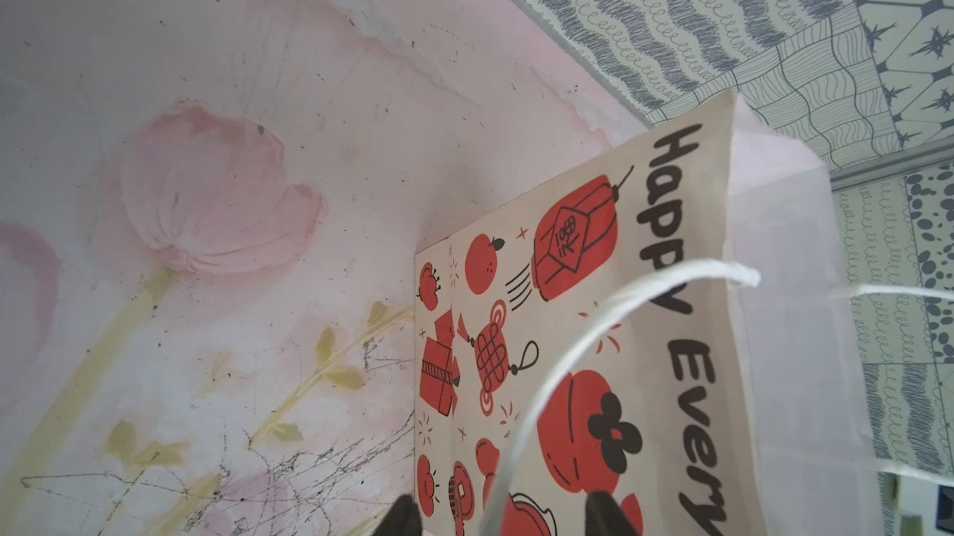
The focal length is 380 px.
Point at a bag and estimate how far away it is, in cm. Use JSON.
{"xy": [709, 418], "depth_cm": 12.1}
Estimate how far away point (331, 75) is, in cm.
31.1
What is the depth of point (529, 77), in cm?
46.5
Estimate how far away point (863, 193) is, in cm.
74.0
